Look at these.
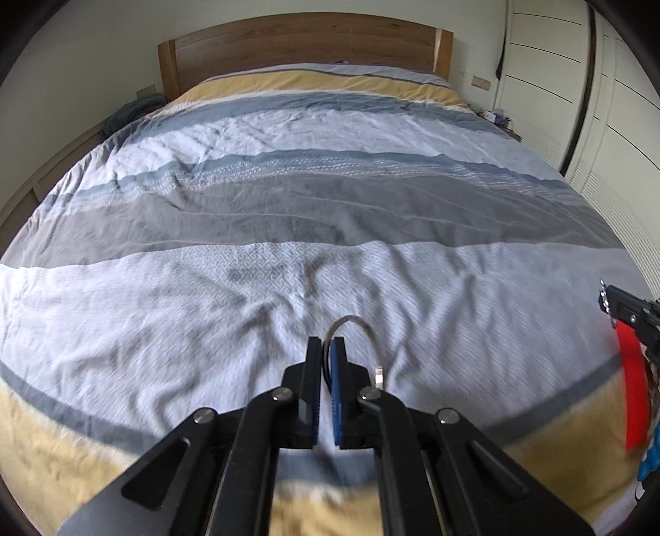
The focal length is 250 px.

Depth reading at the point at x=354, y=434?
Approx. 0.065 meters

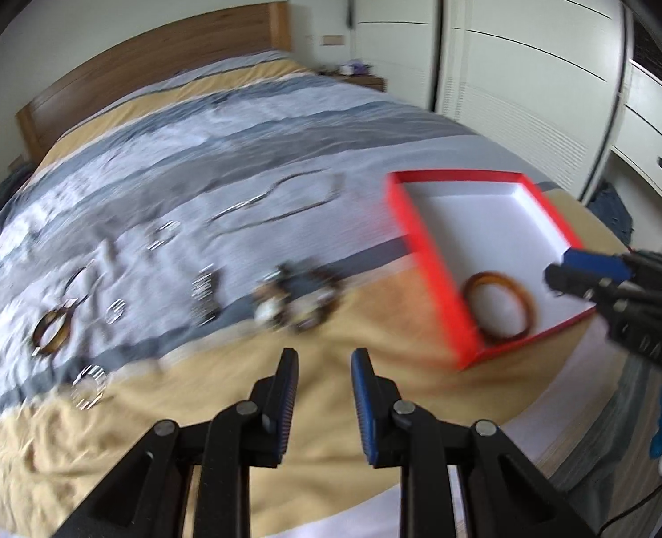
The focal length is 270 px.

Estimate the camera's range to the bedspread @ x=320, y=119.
Approx. 0.528 meters

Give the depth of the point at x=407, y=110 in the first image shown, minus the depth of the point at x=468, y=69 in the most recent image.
-0.246 meters

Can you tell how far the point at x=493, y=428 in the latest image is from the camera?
Approx. 0.061 meters

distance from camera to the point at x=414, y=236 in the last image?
Approx. 0.238 meters

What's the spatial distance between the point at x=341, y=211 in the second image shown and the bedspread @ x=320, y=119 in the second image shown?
Approx. 0.356 meters

